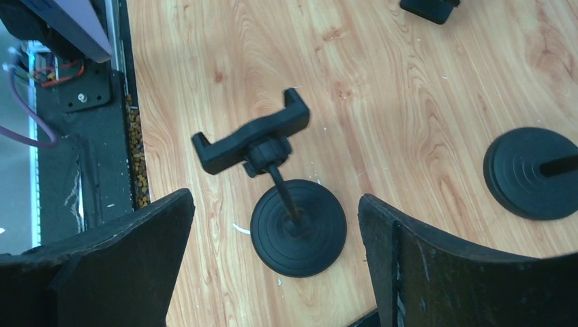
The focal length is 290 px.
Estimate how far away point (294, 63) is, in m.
0.40
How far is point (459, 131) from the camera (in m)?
0.37
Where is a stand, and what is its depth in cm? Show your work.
Location: (530, 160)
Edges: (530, 127), (530, 219)
Size in the image = 219 - 127 = 92 px
Physical size ≈ 10.8 cm
Depth = focal length × physical size / size in the image = 290 × 10.8 / 92 = 34.0 cm
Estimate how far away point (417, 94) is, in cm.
38.3
